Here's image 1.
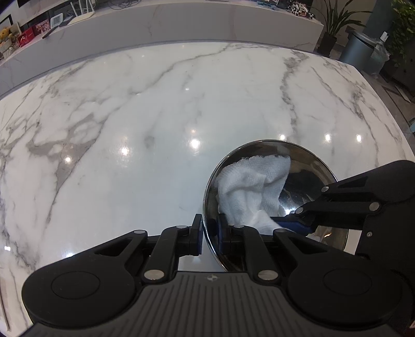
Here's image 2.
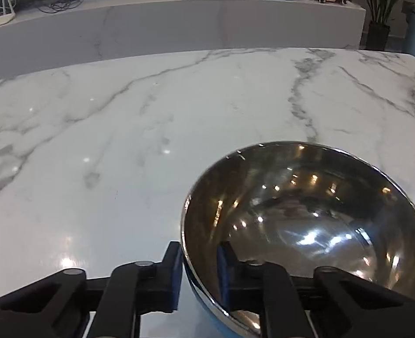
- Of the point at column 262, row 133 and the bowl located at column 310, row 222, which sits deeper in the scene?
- the point at column 262, row 133
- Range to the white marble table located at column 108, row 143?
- 0.308 m
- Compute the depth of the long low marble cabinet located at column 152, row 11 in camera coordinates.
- 1.238 m
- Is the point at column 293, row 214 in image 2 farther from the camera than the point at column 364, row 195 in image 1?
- yes
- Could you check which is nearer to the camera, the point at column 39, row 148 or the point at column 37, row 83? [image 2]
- the point at column 39, row 148
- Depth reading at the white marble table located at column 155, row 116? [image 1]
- 0.254 m
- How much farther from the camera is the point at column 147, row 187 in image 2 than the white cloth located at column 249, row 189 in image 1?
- 0.103 m
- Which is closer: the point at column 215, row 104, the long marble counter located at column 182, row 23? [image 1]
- the point at column 215, row 104
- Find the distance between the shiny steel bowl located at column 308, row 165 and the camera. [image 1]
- 0.170 m
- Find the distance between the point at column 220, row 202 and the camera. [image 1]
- 0.154 m
